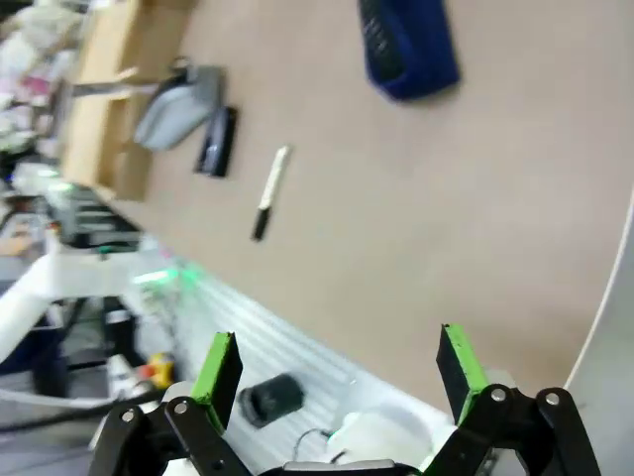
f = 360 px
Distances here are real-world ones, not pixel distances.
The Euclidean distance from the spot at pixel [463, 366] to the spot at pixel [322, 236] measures 33.7 cm.
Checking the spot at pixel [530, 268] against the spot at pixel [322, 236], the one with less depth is the spot at pixel [530, 268].
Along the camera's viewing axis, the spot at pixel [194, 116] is 57.5 cm out.
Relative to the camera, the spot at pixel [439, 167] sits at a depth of 34.0 cm.
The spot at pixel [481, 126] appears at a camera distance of 30.9 cm.
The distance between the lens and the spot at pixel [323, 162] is 43.4 cm.
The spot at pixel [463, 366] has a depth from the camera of 10.8 cm.
